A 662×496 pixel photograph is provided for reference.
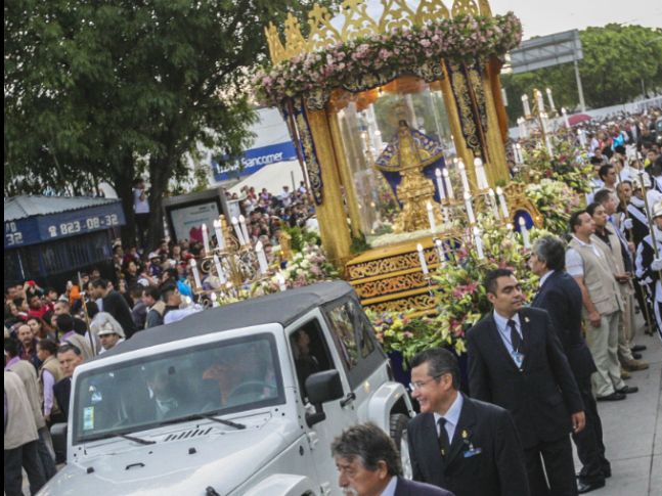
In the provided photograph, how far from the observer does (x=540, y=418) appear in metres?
7.11

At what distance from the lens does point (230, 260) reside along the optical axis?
13.3m

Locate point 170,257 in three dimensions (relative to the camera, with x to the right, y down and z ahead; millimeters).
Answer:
(-3845, 220, 27668)

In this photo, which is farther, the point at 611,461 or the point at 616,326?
the point at 616,326

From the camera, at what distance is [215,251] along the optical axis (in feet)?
44.3

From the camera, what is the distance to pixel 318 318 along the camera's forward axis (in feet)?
27.3

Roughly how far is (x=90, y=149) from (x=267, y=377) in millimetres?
22298

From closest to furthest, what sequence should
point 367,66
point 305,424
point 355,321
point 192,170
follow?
point 305,424, point 355,321, point 367,66, point 192,170

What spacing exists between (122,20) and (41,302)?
1153 centimetres

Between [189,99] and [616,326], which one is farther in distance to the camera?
[189,99]

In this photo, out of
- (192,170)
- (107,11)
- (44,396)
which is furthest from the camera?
(192,170)

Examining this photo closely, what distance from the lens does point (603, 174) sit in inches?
685

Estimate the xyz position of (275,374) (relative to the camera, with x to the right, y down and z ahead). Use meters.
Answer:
(-0.35, 0.81, 7.37)

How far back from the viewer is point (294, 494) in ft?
21.5

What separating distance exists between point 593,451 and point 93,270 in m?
18.4

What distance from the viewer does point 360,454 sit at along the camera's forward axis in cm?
458

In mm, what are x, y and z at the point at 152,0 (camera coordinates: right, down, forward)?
(-4519, -6285, 29342)

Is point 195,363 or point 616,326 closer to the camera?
point 195,363

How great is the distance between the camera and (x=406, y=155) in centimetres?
1647

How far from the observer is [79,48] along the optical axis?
92.1 feet

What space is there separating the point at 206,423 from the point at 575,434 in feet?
7.97

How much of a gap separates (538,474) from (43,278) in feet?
66.3

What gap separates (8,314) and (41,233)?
6.80 meters
